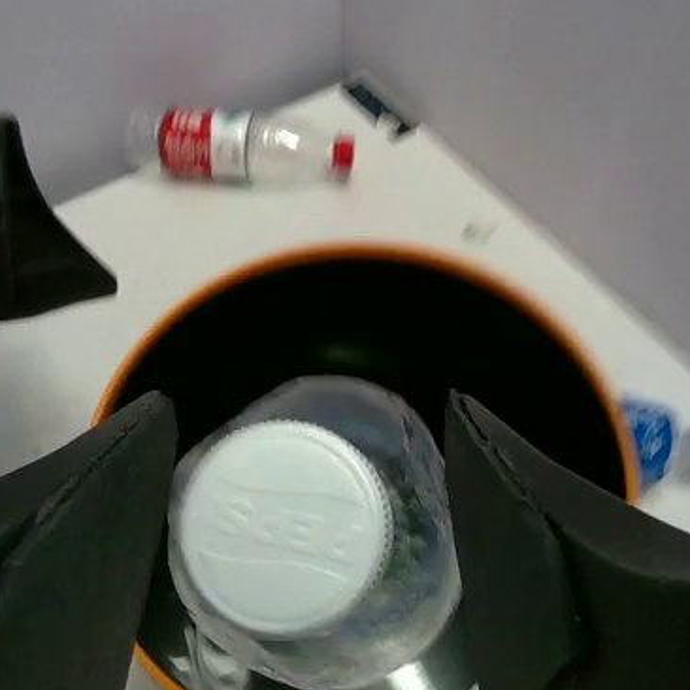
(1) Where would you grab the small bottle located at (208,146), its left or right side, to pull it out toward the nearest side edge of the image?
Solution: left
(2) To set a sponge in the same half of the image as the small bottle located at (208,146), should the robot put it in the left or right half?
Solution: left
